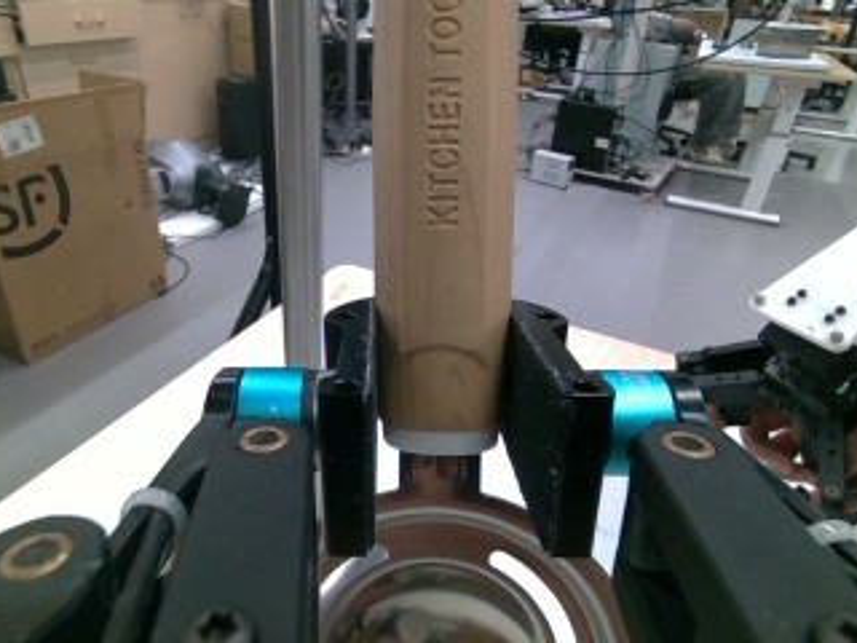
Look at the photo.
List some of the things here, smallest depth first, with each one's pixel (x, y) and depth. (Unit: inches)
- wooden drawer cabinet: [52, 70], 93.0 in
- white desk: [796, 76], 98.7 in
- black computer case: [587, 132], 120.2 in
- cardboard box: [242, 36], 124.2 in

